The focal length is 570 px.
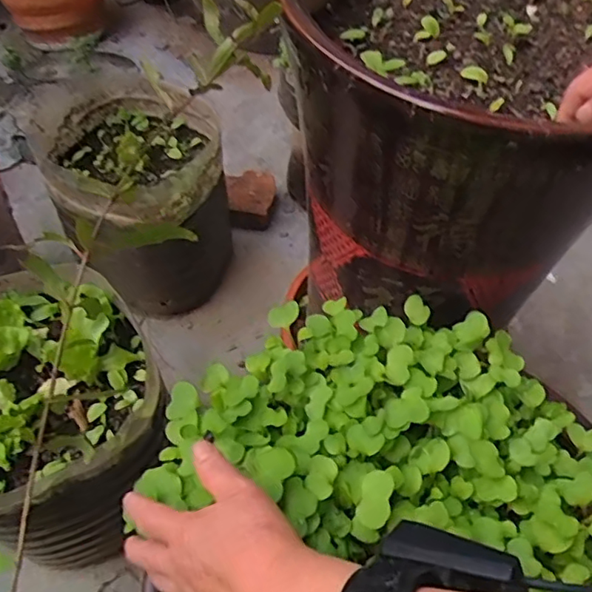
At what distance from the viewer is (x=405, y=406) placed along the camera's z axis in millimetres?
410

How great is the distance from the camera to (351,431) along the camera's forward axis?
406mm

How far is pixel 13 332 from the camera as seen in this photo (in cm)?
61.9

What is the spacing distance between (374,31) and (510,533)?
0.457m

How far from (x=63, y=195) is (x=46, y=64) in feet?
2.556

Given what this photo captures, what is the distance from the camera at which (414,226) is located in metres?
0.493

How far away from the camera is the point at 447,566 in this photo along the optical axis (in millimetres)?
280

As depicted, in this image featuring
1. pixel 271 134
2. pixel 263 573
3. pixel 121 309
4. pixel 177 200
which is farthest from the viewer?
pixel 271 134

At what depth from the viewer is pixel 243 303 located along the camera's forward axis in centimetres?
105.3

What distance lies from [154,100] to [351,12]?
46.0 cm

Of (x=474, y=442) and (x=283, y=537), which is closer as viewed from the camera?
(x=283, y=537)

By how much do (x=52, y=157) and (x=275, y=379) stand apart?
0.627 meters

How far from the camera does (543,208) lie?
0.448m

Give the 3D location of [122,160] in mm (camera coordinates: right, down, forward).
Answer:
(-266, -207, 881)

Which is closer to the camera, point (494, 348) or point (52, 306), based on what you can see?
point (494, 348)

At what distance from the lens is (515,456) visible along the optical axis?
16.37 inches

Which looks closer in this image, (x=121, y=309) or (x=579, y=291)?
(x=121, y=309)

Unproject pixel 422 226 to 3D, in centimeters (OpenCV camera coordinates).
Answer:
(10.8, -5.9, 48.8)

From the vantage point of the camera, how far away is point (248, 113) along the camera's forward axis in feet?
4.099

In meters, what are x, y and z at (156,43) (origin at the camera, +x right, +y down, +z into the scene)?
(-0.370, -0.671, 1.525)

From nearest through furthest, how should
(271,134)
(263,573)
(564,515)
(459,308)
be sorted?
1. (263,573)
2. (564,515)
3. (459,308)
4. (271,134)

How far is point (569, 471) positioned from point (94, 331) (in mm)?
465

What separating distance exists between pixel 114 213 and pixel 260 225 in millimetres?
385
